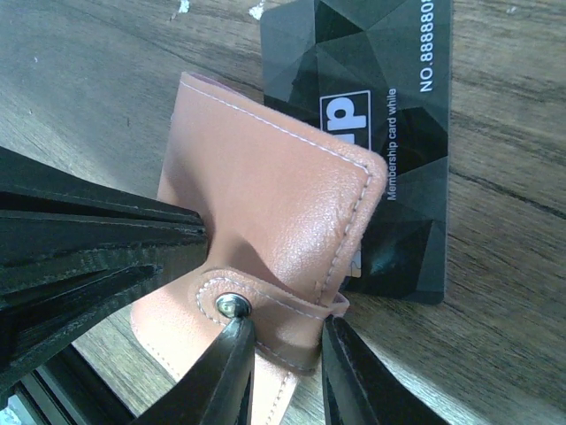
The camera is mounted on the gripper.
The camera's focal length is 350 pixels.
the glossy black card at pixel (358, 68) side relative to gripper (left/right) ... right
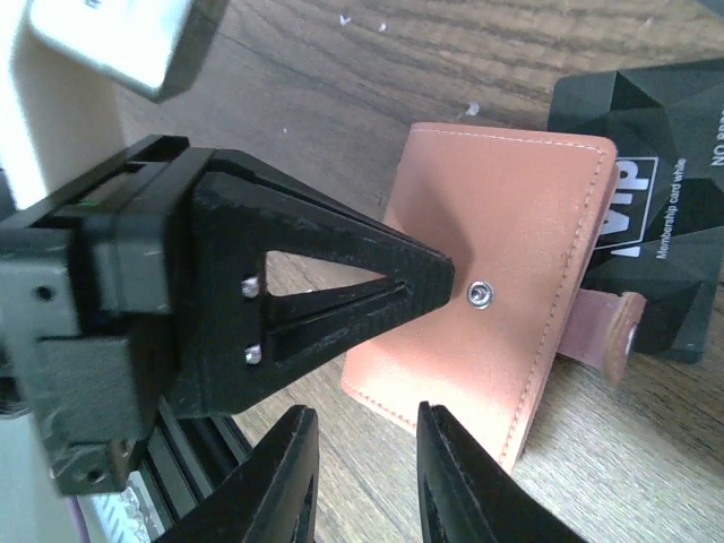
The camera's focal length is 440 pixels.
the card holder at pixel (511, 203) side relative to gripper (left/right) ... right
